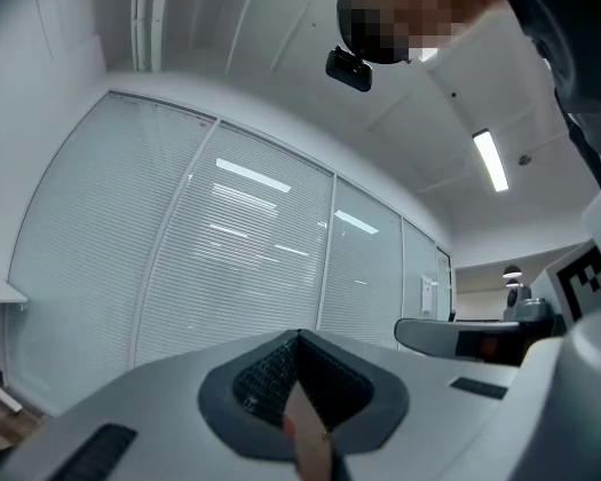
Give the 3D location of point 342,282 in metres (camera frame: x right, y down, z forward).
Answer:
(0.329, 0.323, 1.293)

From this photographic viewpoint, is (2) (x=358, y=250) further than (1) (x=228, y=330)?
Yes

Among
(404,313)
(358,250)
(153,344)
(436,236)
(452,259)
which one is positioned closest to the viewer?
(153,344)

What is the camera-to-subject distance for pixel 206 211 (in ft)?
3.08

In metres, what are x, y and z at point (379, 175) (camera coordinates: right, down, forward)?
(0.957, -0.792, 1.938)

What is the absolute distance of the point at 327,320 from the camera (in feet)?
3.79

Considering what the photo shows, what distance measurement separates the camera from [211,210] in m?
0.95

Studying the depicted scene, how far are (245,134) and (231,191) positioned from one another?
52.1cm

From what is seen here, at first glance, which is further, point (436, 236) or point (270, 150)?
point (436, 236)

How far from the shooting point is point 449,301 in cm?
247.2

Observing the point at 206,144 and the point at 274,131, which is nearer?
the point at 206,144

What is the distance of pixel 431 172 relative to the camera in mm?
2564

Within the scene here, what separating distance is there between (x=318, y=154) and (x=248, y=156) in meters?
0.66

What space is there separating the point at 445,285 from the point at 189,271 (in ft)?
11.85

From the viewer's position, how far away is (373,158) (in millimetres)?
1983

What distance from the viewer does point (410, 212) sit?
84.59 inches

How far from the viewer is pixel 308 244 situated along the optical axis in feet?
4.00

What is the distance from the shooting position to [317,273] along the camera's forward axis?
1.20 m

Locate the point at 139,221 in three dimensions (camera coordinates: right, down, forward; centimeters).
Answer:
(-88.4, -11.3, 73.8)

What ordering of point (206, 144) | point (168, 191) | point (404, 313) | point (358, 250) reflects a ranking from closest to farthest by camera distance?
point (168, 191)
point (206, 144)
point (358, 250)
point (404, 313)

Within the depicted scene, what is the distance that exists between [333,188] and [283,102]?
3.346 ft

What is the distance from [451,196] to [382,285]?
302.1 centimetres

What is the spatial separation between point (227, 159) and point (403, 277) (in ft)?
6.60
